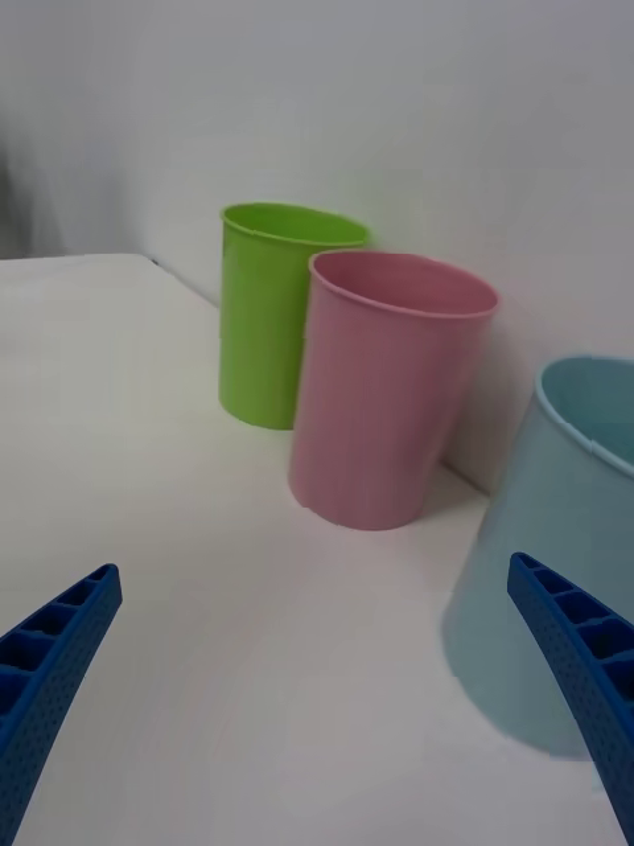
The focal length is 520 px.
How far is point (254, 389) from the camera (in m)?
0.592
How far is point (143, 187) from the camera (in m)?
1.013
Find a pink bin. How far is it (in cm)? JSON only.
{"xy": [386, 362], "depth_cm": 39.8}
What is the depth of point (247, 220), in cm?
59.5
